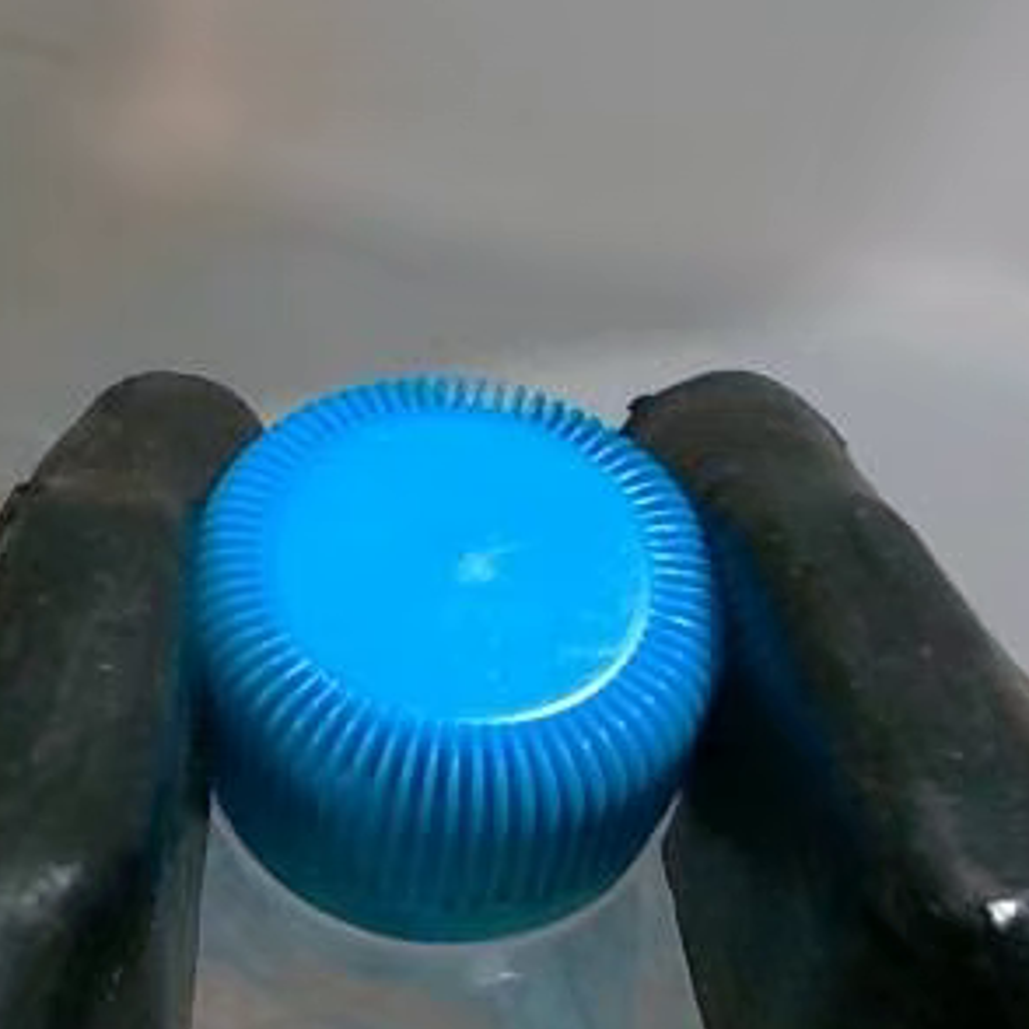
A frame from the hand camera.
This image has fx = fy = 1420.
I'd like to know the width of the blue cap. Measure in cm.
2.6 cm
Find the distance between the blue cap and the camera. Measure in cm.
7.2 cm
